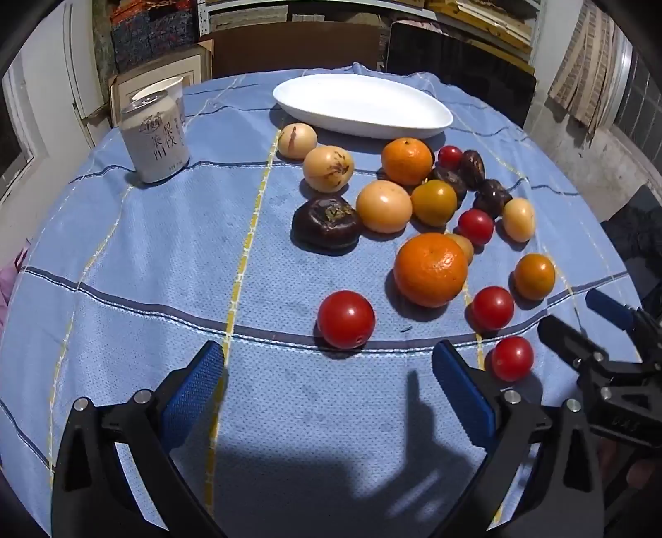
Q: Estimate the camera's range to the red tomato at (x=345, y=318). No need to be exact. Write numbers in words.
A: Twelve centimetres
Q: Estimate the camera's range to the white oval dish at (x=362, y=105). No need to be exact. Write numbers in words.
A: Thirty-three centimetres
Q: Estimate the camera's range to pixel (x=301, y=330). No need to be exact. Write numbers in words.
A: Fourteen centimetres
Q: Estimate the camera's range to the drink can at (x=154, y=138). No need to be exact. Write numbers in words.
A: Seventeen centimetres
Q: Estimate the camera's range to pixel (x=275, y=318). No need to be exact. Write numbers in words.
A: Fifteen centimetres
